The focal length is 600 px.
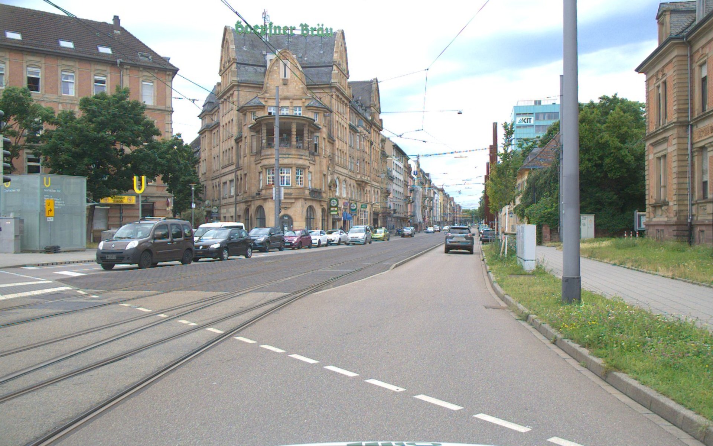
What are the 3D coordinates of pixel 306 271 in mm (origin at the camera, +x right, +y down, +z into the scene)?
(-1882, 1675, 20228)

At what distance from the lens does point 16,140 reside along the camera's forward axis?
49.6 metres

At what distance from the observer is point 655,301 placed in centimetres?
1153

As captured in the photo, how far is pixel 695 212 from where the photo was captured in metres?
31.7

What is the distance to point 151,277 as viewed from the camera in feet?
58.2

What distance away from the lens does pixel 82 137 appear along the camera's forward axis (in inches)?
1683

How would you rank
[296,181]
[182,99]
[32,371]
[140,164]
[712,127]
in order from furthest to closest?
[296,181], [140,164], [712,127], [182,99], [32,371]

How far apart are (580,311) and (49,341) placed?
7507 millimetres

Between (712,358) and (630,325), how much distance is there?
4.86 ft

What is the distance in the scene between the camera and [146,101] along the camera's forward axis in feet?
183

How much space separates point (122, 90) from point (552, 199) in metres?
35.8

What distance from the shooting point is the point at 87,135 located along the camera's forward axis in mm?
42538

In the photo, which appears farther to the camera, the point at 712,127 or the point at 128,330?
the point at 712,127

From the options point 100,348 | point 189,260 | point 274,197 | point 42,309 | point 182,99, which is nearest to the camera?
point 100,348

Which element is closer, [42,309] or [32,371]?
[32,371]

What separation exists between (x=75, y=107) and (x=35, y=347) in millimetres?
50346

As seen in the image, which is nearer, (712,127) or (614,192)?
(712,127)

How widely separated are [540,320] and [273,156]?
53838mm

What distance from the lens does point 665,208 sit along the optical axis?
1339 inches

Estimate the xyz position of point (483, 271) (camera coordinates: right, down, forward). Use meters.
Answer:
(4.35, 1.79, 21.47)

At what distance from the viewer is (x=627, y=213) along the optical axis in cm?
4715

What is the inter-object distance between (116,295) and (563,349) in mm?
9922

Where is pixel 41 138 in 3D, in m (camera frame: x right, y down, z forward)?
(-27.13, -6.54, 50.64)
